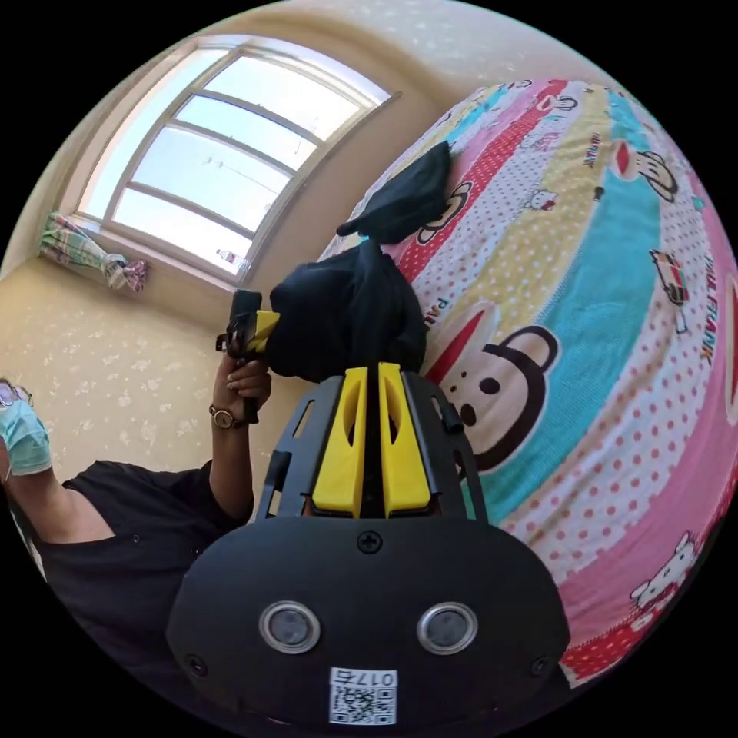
Along the viewing direction, how far away is the spot at pixel (x=287, y=228)?
[a] 1.565m [b] 0.731m [c] 1.069m [d] 2.289m
c

Which of the spot at pixel (x=256, y=467) and the spot at pixel (x=282, y=227) is at the front, depth-wise?
[a] the spot at pixel (x=282, y=227) [b] the spot at pixel (x=256, y=467)
b

Depth of the spot at pixel (x=317, y=430) from the viewer?
[a] 0.081m [b] 0.143m
a

The spot at pixel (x=287, y=447) is how far from the camera?
[a] 0.039m [b] 0.285m [c] 0.075m [d] 0.146m
c

The spot at pixel (x=304, y=450) — depth?
[a] 0.037m [b] 0.074m
b

